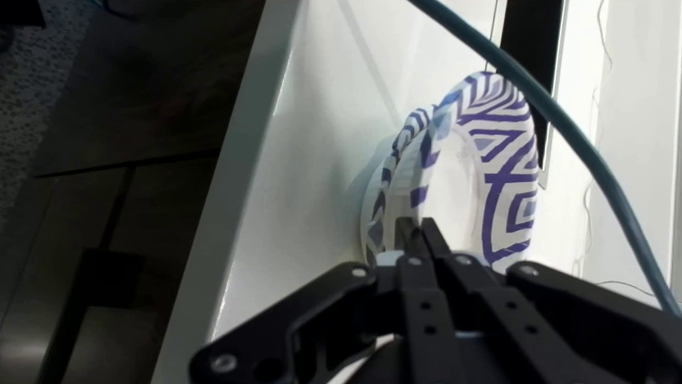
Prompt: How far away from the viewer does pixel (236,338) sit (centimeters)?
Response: 9.3 centimeters

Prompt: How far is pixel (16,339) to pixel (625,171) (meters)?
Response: 0.833 meters

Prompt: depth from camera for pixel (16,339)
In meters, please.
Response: 0.439 meters

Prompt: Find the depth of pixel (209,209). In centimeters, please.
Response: 20.8 centimeters

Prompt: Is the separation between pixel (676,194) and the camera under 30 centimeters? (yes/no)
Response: no

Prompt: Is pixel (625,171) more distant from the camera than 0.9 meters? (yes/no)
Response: no

